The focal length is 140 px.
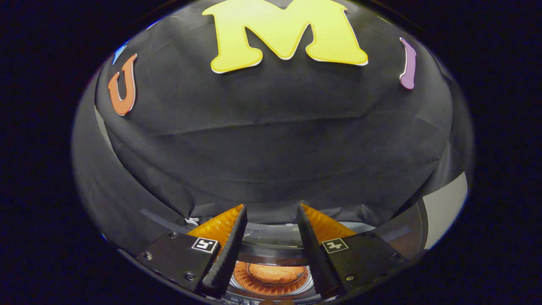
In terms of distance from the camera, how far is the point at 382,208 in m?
0.601

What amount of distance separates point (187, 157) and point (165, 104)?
0.851 feet

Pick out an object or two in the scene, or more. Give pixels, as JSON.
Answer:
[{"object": "washing machine", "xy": [271, 243]}, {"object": "orange clothes", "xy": [275, 273]}]

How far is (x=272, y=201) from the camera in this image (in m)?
0.705

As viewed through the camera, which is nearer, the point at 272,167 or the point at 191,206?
the point at 272,167

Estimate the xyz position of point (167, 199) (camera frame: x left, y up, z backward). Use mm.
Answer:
(739, -363, -660)

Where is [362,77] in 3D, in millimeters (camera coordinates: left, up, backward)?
(-219, 220, -232)

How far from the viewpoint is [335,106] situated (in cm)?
30.8

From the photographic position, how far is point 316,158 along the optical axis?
0.453 meters

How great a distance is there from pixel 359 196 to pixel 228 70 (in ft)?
2.951

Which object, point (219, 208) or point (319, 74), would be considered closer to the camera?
point (319, 74)

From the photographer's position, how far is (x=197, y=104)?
301 mm

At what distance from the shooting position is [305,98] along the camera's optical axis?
0.297 metres

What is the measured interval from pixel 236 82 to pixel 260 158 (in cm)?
28.2

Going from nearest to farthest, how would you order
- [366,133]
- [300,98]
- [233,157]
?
[300,98]
[366,133]
[233,157]

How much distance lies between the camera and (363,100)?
28.3 cm

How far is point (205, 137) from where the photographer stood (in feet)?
1.275

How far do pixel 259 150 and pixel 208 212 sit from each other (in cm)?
77.8
